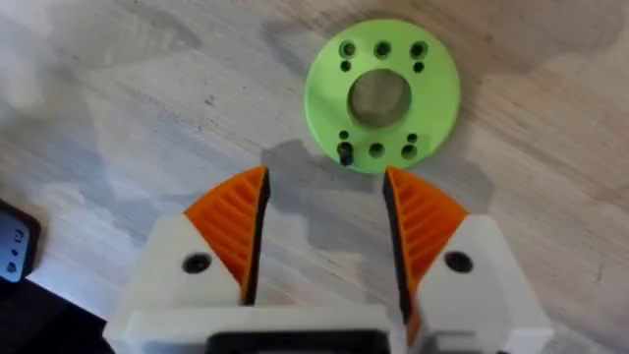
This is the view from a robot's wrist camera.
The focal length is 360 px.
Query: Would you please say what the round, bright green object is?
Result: A ring-shaped disc with holes
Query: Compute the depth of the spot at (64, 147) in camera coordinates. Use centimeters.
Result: Roughly 27.9cm.
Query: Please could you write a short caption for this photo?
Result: Robot gripper approaching a part
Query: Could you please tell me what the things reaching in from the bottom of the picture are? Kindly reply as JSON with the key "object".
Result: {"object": "gripper fingers"}
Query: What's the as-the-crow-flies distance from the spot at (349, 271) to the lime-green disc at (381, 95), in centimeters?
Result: Roughly 13.3cm.
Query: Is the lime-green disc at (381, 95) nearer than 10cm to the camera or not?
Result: no
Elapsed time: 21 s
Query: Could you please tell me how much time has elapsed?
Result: The elapsed time is 21 seconds.
